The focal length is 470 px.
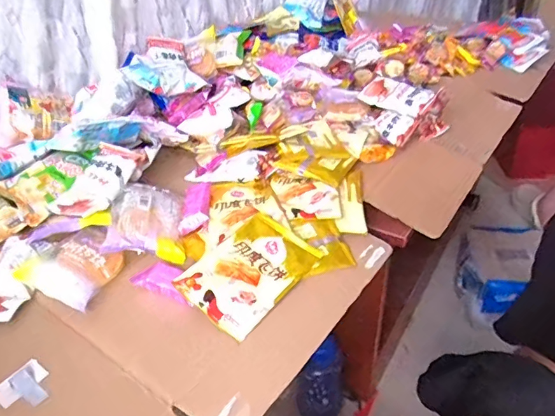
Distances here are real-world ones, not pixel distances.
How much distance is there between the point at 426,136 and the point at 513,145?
2.952ft

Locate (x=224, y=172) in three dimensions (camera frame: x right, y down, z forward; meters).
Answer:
(-0.080, -0.054, 0.721)

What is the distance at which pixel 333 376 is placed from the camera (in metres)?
0.85

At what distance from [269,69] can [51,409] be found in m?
0.65

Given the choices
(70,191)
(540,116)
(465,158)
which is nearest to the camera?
(70,191)

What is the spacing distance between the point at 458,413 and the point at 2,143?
728 mm

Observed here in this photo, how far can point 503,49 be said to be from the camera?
112.1cm

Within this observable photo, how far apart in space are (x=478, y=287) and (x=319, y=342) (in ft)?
2.07

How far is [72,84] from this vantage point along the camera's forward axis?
81.7 centimetres

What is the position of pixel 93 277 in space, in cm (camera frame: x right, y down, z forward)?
(-21.0, 8.0, 54.3)

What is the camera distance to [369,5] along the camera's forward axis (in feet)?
5.14

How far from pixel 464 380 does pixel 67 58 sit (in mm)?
762

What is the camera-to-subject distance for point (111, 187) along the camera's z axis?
642 mm

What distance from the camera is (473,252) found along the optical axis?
39.73 inches

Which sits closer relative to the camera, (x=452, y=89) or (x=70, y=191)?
(x=70, y=191)

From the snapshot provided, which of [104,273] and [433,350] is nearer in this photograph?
[104,273]

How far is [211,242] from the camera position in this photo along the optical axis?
0.60 meters

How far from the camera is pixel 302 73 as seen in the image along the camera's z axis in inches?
33.21

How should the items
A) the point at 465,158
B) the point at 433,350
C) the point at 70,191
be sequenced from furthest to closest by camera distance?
the point at 433,350 → the point at 465,158 → the point at 70,191

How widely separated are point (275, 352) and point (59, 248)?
0.29 metres

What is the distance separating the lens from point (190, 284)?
0.53 m

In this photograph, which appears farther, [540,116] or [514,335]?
[540,116]

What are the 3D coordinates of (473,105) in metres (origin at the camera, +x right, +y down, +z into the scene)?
(0.425, -0.221, 1.027)
